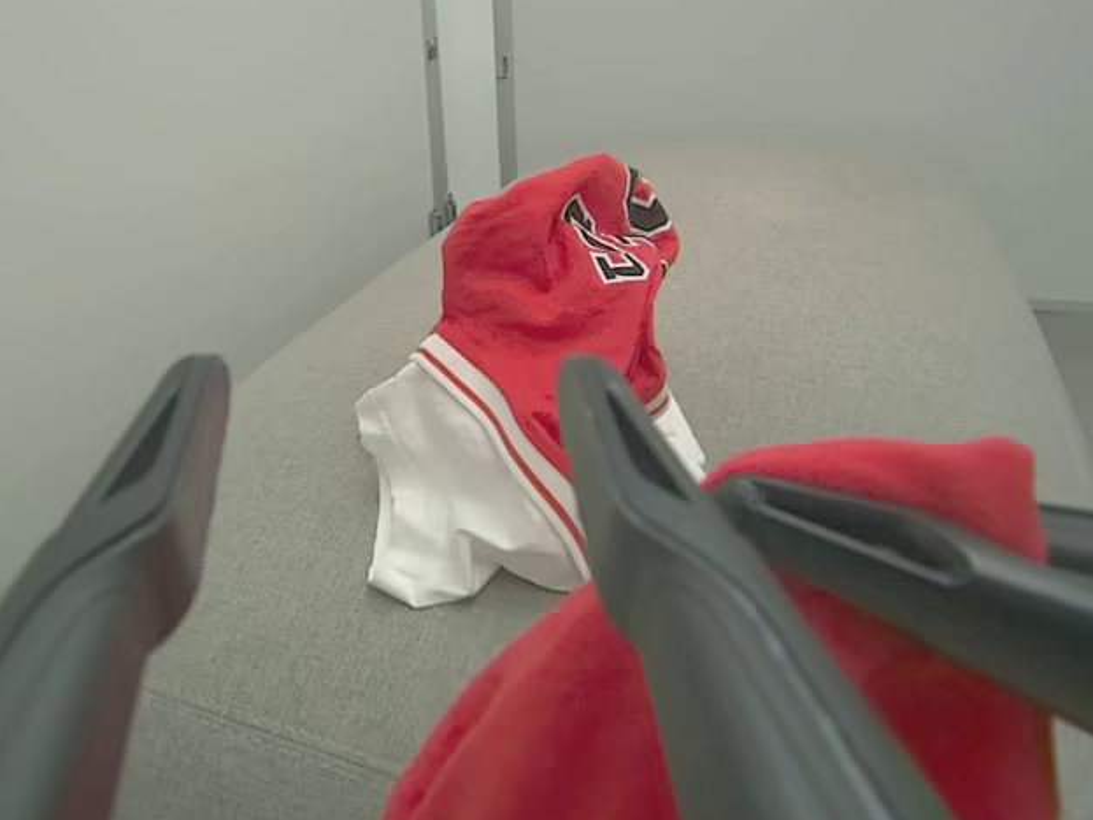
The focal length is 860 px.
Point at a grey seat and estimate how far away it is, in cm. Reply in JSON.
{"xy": [844, 322], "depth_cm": 57.4}
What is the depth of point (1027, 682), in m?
0.100
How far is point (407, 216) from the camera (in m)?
1.411
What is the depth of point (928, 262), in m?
0.689
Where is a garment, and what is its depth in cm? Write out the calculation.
Position in the image: (564, 246)
Edge pixels: (500, 197), (543, 585)
Apparent size = √((543 - 500)² + (585 - 197)²) = 390 px
Real size ≈ 17.7 cm
Depth = focal length × real size / apparent size = 860 × 17.7 / 390 = 39.0 cm
